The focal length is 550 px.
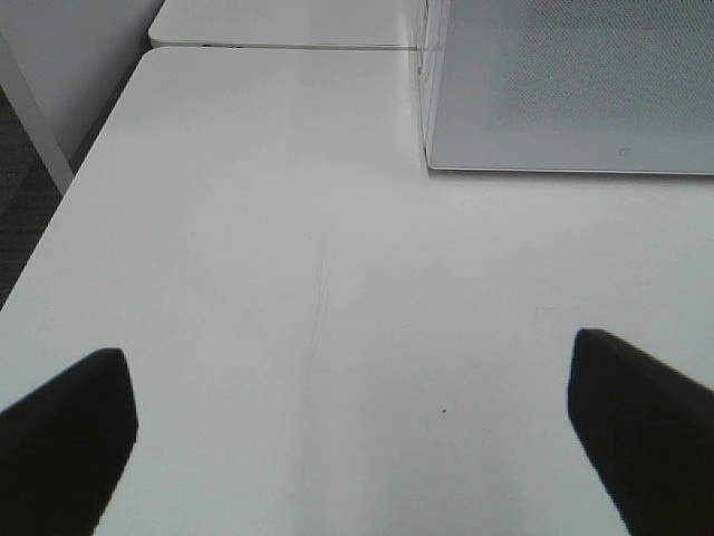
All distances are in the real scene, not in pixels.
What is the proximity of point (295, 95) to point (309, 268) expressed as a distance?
263 mm

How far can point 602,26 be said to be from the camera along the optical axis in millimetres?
429

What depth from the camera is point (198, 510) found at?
0.35 m

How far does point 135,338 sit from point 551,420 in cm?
31.5

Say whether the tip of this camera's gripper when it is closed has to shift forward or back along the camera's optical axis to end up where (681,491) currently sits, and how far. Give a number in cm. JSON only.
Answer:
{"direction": "back", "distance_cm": 3.4}

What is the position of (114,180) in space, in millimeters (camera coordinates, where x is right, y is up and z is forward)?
(-241, 63, 555)

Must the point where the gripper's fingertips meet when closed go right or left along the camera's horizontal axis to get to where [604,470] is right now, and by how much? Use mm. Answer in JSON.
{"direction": "right", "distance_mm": 49}

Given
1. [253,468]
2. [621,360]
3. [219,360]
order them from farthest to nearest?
[219,360] > [253,468] > [621,360]

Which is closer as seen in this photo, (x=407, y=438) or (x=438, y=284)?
(x=407, y=438)

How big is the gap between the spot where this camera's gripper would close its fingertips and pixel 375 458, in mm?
273

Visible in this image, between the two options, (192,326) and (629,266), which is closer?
(192,326)

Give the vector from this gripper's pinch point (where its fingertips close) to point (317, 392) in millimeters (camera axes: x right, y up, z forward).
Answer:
(-27, -77, 281)

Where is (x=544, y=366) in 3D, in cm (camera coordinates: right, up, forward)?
(14.2, -9.2, 41.3)

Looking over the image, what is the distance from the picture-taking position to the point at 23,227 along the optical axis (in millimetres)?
1474

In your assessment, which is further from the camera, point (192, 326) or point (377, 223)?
point (377, 223)

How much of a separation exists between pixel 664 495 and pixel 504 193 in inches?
18.24

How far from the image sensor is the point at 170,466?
1.209ft

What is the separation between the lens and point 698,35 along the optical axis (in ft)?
1.42

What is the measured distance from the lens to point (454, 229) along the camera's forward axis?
506 mm

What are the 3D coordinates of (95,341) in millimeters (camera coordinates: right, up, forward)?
(-202, -76, 431)

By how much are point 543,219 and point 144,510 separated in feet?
1.30

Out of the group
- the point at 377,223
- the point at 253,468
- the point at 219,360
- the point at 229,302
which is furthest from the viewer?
the point at 377,223

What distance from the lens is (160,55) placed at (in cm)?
71.2

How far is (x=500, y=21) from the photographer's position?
1.397 feet

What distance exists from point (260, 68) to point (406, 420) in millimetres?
481

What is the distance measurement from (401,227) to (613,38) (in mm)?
228

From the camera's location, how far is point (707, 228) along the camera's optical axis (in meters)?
0.50
